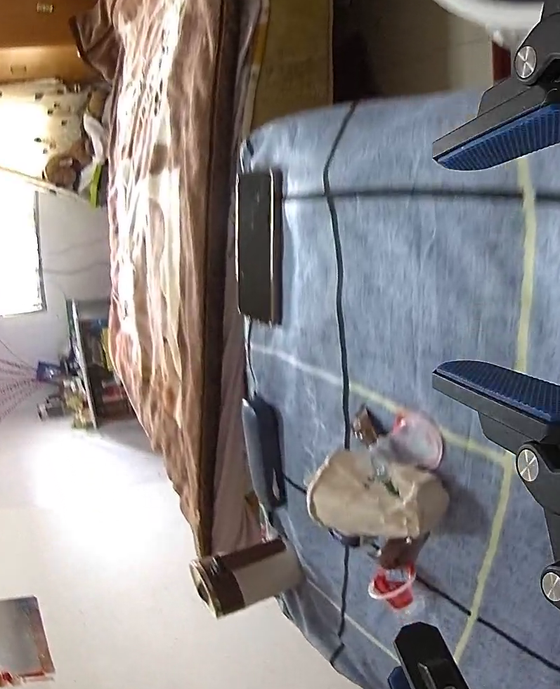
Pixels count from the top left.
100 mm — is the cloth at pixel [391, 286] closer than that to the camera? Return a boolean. false
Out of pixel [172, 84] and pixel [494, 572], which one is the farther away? pixel [172, 84]
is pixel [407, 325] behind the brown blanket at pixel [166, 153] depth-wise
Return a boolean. false
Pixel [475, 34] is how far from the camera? 631 mm
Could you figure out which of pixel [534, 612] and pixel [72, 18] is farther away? pixel [72, 18]
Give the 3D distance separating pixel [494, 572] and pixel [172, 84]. 1029 mm
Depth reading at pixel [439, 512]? 266 mm
